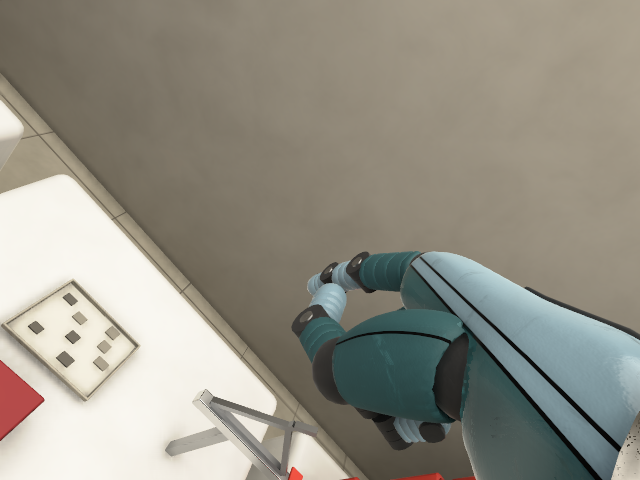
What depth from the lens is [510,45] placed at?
1.013m

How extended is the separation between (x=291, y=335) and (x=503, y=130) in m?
1.262

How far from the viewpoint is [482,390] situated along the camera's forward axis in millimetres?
63

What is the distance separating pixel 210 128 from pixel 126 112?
14.74 inches

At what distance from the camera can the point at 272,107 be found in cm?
127.4

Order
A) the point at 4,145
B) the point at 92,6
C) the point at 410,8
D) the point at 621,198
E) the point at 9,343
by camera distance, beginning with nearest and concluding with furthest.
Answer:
the point at 9,343 < the point at 4,145 < the point at 410,8 < the point at 621,198 < the point at 92,6

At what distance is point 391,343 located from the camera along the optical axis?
0.082 metres

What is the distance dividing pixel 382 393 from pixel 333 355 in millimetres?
19

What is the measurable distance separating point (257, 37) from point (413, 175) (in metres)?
0.697

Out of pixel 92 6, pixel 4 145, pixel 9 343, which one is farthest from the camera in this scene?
pixel 92 6

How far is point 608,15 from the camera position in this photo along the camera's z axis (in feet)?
3.052

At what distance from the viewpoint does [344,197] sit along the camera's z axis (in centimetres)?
135.8

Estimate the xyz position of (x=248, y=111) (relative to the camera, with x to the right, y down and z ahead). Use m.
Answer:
(-0.261, -0.469, 1.304)

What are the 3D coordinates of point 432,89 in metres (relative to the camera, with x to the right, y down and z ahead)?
(0.351, -0.469, 1.115)

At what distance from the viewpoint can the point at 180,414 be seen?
0.590 m

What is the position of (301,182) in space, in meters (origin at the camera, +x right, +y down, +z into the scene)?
(-0.071, -0.221, 1.377)

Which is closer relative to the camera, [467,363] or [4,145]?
[467,363]

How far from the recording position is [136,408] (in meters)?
0.542

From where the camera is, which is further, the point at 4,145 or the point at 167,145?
the point at 167,145

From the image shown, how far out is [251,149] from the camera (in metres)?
1.370

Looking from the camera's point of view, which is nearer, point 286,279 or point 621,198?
point 621,198

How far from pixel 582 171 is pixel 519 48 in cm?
42.4

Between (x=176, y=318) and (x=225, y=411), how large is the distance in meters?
0.256
